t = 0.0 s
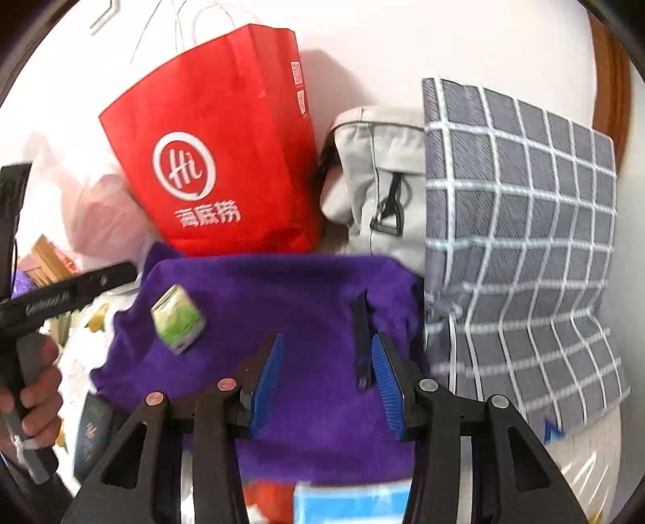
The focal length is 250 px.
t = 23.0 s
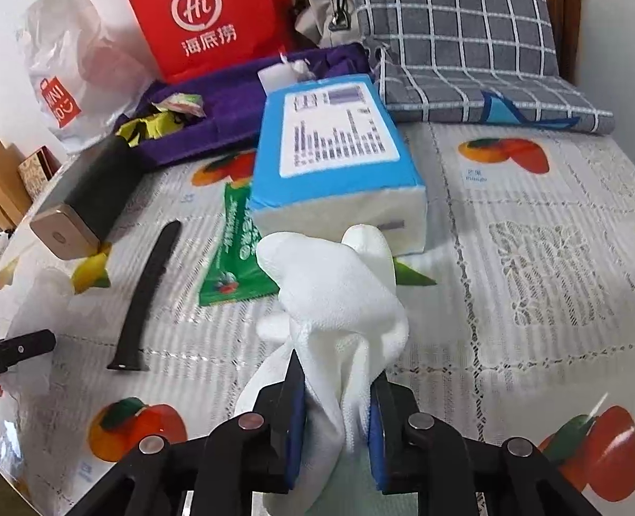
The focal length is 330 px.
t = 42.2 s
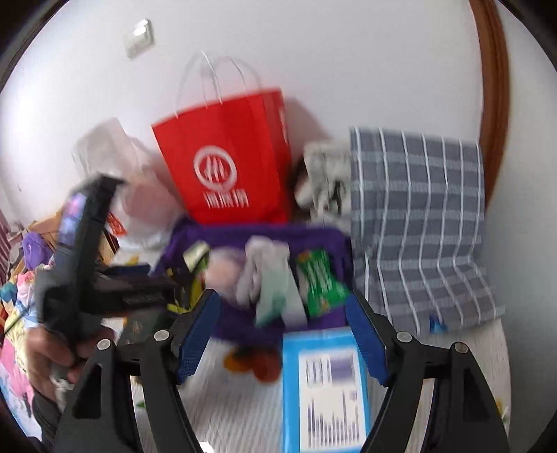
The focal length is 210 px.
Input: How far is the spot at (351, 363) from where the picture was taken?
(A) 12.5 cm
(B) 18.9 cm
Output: B
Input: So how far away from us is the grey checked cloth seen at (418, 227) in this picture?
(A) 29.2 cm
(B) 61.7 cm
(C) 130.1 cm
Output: A
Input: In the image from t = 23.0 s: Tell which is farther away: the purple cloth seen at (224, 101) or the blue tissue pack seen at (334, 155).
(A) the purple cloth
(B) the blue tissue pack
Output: A
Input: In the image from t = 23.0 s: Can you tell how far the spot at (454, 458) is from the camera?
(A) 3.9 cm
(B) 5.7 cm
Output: B
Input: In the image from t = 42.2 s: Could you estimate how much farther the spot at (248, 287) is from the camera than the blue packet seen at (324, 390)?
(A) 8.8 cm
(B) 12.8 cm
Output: B
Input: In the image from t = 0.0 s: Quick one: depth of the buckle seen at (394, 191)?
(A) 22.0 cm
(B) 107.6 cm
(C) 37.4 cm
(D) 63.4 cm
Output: A
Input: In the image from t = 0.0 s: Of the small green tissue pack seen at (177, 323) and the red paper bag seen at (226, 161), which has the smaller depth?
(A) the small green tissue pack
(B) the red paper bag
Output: B
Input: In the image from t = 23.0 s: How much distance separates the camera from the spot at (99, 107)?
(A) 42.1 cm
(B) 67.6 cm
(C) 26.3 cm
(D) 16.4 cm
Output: A
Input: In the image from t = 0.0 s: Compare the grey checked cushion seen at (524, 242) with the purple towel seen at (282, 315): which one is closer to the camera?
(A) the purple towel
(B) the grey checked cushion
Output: B
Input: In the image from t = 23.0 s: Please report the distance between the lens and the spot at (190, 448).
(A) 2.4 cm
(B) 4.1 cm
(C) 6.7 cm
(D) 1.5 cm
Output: C
